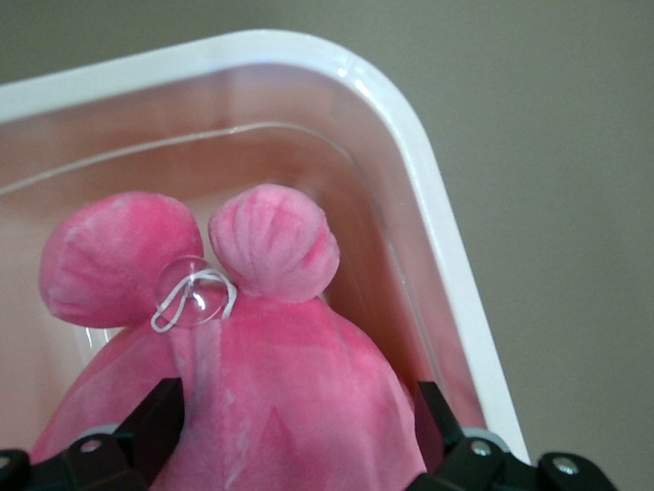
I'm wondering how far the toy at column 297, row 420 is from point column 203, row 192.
It's about 17.3 cm.
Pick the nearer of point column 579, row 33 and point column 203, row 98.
Point column 203, row 98 is the nearer one.
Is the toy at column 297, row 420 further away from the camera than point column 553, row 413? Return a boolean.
false
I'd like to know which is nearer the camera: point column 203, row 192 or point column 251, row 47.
Should be point column 251, row 47.
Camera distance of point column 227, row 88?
It's about 15.9 cm away.
